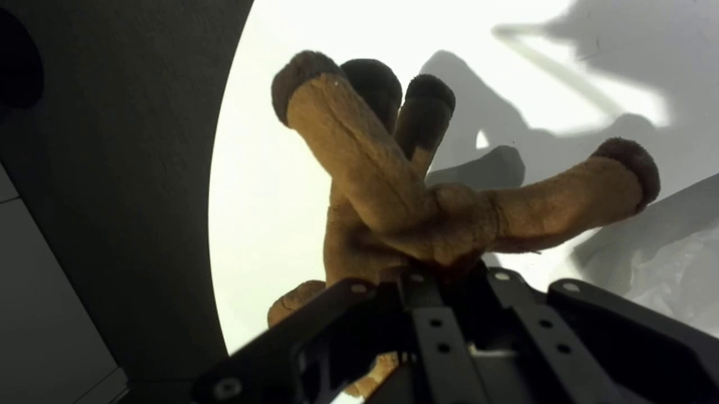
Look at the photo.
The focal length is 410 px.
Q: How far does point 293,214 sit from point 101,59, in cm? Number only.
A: 137.9
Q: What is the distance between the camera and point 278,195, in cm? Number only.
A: 37.8
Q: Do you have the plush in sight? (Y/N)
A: Y
